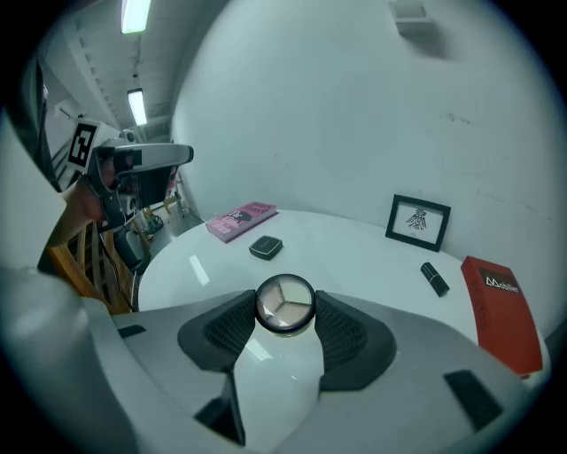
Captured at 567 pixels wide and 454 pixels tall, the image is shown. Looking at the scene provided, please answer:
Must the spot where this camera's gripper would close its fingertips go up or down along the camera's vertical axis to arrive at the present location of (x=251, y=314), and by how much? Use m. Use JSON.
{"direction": "down", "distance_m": 0.018}

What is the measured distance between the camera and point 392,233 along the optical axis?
0.976 feet

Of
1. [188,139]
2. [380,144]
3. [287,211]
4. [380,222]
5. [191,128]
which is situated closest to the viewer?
[380,144]

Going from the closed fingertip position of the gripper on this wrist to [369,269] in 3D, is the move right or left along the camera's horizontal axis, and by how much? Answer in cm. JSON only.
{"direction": "right", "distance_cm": 18.3}

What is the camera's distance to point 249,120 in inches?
21.08

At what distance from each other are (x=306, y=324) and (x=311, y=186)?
451 mm

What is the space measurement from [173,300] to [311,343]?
29.0 cm

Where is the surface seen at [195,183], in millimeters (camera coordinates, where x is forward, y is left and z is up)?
(1776, 1346, 648)

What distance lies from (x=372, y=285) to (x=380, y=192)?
0.829ft

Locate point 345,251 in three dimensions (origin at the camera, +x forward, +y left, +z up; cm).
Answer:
(29.6, -14.5, -6.1)

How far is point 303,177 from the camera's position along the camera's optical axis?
48.2 cm

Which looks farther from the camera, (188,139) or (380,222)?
(188,139)

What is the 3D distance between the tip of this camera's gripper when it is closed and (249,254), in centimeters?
23.9

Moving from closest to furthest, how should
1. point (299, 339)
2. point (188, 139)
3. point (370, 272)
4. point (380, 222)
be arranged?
point (299, 339) < point (370, 272) < point (380, 222) < point (188, 139)

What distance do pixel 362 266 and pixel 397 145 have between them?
302mm

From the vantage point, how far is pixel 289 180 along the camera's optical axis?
1.760 feet

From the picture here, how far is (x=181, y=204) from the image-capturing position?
3200 mm

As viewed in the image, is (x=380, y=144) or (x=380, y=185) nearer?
(x=380, y=144)

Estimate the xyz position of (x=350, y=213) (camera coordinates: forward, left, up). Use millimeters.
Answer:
(410, -218, 40)

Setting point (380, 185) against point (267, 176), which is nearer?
point (380, 185)

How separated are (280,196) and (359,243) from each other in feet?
1.337

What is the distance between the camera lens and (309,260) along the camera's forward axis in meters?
0.290

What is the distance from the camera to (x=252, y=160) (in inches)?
25.37

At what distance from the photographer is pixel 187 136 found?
1332mm

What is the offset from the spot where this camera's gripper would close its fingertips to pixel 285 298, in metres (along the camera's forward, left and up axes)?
(-0.007, -0.009, -0.005)

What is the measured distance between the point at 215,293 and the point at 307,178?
17.71 inches

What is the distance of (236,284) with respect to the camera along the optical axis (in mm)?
255
